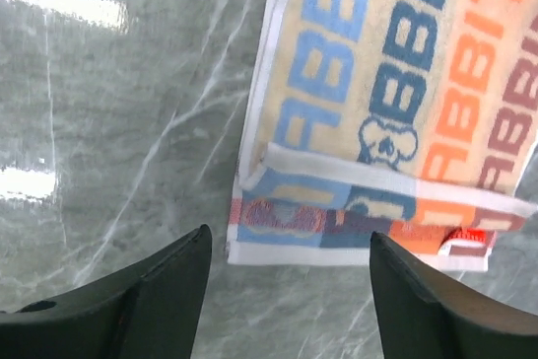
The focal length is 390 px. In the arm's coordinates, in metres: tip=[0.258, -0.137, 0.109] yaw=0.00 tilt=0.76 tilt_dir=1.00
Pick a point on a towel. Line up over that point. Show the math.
Towel: at (410, 71)
Spot straight below the gripper: (222, 182)
Offset right in the picture ≈ 0.133 m
Offset up in the picture ≈ 0.068 m
Picture right, in the arm's axes = (cos(yaw), sin(yaw)) = (cos(0.00), sin(0.00)) = (1.000, 0.000)
Picture up, in the arm's axes = (-sin(yaw), cos(yaw)) = (0.000, 1.000)
Move = offset right × picture right + offset up × picture up = 0.133 × (1.000, 0.000) + 0.068 × (0.000, 1.000) = (0.133, 0.068) m
New position = tip + move = (0.258, -0.137) + (0.133, 0.068) = (0.391, -0.069) m
Distance to move = √(0.133² + 0.068²) = 0.149 m
Lined up already (within 0.02 m)? 0.149 ≥ 0.02, so no
